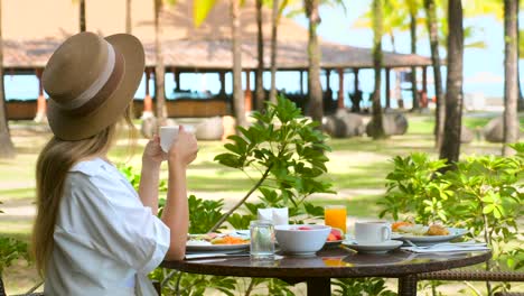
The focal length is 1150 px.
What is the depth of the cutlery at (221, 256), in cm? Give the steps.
Endpoints: (184, 257), (249, 255)
Physical size ≈ 15.1 cm
Apparent size = sqrt((249 - 184)^2 + (257 - 255)^2) = 65 px
Distance from the camera = focal length * physical size / apparent size = 1150 * 15.1 / 65 = 267.2 cm
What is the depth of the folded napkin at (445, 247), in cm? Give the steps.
Endpoints: (402, 249), (488, 246)
Physical size ≈ 20.6 cm
Apparent size = sqrt((488 - 402)^2 + (249 - 246)^2) = 86 px
Distance from the camera = focal length * physical size / apparent size = 1150 * 20.6 / 86 = 275.5 cm
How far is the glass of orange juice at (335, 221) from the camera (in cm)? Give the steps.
Endpoints: (343, 205), (343, 233)
Physical size ≈ 7.2 cm
Apparent size = 233 - 205 = 28 px
Distance from the camera = focal length * physical size / apparent size = 1150 * 7.2 / 28 = 295.7 cm
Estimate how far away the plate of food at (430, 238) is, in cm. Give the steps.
Endpoints: (392, 232), (467, 232)
Physical size ≈ 18.8 cm
Apparent size = 467 - 392 = 75 px
Distance from the camera = focal length * physical size / apparent size = 1150 * 18.8 / 75 = 288.3 cm
